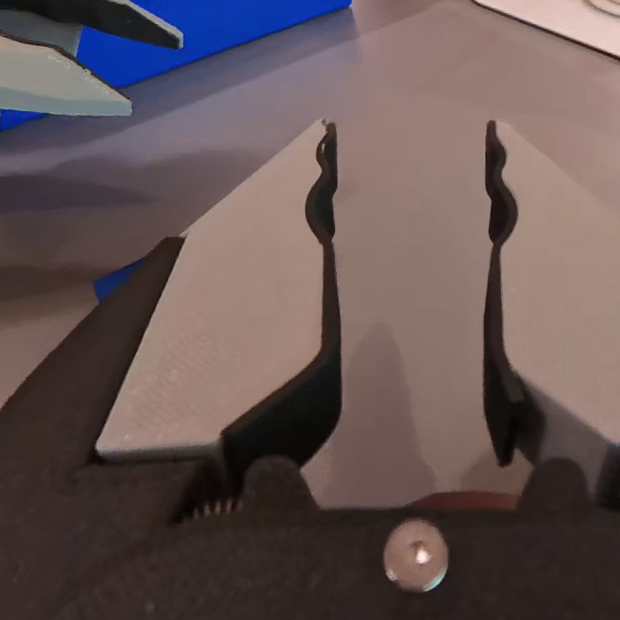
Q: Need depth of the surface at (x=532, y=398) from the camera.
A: It's 6.9 cm away.
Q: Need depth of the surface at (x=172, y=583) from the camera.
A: It's 5.8 cm away.
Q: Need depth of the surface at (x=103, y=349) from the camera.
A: It's 8.3 cm away.
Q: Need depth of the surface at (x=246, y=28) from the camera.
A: It's 35.8 cm away.
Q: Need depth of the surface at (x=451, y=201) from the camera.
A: It's 24.8 cm away.
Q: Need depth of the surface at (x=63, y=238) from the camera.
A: It's 28.0 cm away.
